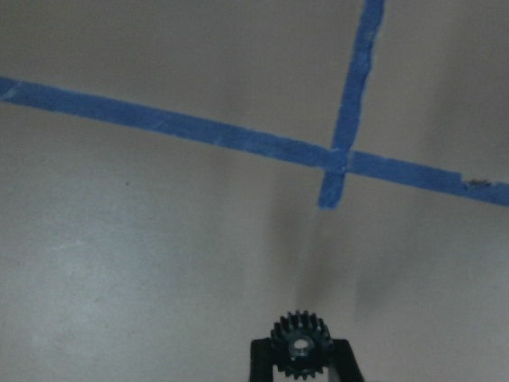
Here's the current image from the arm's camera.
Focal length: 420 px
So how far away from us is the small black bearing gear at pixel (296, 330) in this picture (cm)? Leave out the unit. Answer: 14.7
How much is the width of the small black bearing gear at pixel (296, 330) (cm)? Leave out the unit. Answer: 2.1
